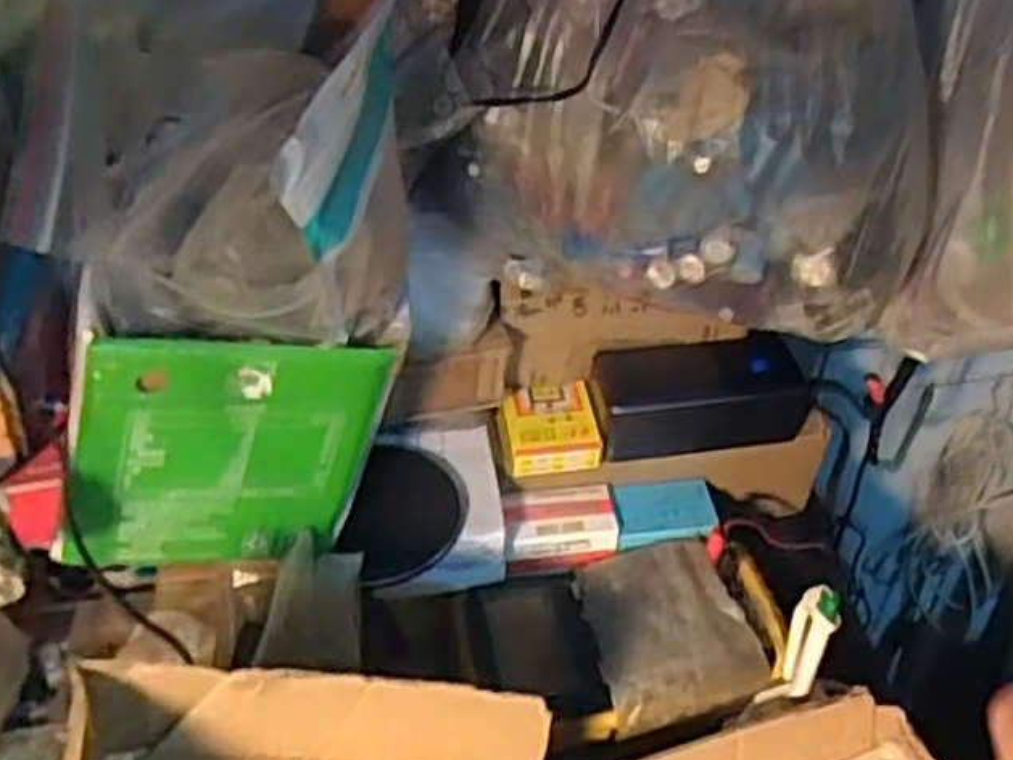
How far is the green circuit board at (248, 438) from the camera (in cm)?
46.4
